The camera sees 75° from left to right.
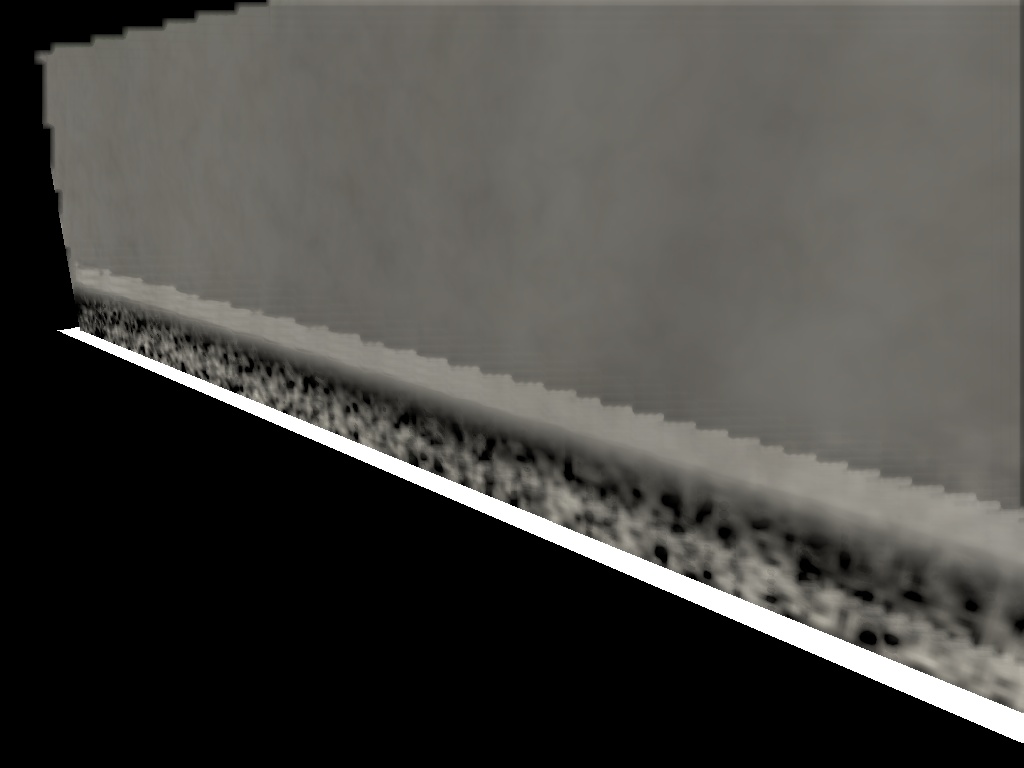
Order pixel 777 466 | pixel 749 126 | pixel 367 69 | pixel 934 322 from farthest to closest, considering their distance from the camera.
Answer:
pixel 367 69 > pixel 777 466 > pixel 749 126 > pixel 934 322

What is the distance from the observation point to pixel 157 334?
3.744 m

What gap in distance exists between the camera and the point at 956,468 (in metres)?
1.433

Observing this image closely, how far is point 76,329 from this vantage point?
14.748 feet

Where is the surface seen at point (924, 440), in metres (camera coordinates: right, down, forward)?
(0.898, 0.123, 1.459)

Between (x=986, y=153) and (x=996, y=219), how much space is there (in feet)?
0.416

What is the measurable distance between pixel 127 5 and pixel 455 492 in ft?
9.133

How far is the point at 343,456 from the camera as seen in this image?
2694mm

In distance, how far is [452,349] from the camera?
230.7cm

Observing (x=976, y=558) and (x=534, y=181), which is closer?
(x=976, y=558)

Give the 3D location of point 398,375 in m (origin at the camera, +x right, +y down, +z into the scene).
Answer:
(-0.427, -0.032, 2.519)

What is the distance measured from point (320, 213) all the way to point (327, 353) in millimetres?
563

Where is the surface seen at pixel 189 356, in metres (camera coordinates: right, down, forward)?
(-1.713, -0.146, 3.560)

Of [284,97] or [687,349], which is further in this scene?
[284,97]

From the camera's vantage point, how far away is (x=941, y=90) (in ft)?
4.266

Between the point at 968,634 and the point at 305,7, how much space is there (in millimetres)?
2723

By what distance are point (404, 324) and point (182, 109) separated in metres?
1.627

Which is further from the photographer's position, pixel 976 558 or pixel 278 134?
pixel 278 134

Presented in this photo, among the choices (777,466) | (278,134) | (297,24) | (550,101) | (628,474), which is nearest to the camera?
(777,466)

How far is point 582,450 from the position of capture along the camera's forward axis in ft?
6.738

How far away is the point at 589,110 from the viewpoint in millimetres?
1777

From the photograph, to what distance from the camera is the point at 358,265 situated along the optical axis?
2518 millimetres

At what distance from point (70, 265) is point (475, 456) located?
3.499 meters
